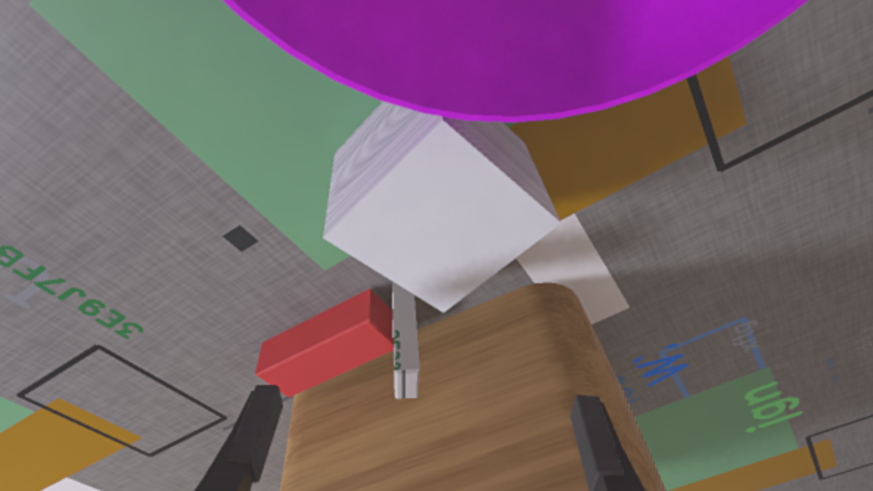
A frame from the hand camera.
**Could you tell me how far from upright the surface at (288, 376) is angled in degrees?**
90 deg.

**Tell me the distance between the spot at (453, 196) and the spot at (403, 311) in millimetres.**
61mm.

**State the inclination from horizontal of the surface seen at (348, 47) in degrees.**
77 deg.

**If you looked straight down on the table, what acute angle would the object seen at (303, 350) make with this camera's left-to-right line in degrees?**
31 deg.

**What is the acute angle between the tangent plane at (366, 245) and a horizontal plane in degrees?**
0 deg.

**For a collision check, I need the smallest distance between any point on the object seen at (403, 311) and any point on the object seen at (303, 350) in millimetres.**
8mm.

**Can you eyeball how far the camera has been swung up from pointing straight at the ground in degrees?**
40 deg.

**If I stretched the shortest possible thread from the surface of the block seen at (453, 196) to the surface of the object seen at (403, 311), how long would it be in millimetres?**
17mm.

